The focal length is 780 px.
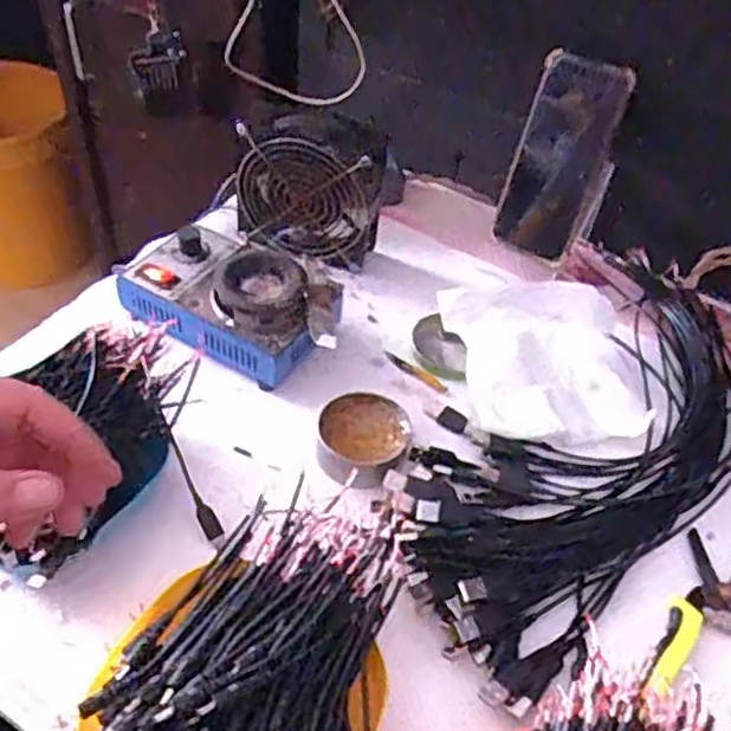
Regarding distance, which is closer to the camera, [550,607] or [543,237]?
[550,607]

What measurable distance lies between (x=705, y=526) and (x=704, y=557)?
24 millimetres

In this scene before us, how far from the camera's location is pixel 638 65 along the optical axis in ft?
2.098

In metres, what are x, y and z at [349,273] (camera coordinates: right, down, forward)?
(-0.014, -0.080, 0.684)

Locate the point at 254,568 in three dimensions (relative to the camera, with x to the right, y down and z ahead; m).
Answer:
(-0.061, 0.111, 0.429)

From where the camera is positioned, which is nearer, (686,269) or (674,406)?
(674,406)

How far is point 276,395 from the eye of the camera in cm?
57.7

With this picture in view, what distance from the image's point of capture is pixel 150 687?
37.1 cm

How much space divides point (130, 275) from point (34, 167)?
2.961ft

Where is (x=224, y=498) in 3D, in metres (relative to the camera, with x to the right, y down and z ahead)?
(-0.094, 0.088, 0.519)

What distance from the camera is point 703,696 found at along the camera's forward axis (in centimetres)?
40.3

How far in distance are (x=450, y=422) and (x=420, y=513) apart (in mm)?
109

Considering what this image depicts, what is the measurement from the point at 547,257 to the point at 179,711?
51.6 centimetres

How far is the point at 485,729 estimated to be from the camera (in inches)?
16.48

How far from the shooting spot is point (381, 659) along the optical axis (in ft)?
1.361

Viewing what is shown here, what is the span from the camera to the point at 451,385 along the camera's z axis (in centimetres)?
58.8

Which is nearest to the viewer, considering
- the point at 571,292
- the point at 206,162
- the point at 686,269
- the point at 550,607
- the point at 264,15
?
the point at 550,607

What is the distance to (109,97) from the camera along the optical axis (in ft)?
3.583

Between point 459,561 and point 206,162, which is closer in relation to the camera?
point 459,561

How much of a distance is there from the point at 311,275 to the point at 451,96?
0.277 meters

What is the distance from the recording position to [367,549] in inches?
17.11

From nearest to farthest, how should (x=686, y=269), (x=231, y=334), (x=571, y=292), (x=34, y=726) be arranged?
(x=34, y=726)
(x=231, y=334)
(x=571, y=292)
(x=686, y=269)

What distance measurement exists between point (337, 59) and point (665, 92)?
390mm
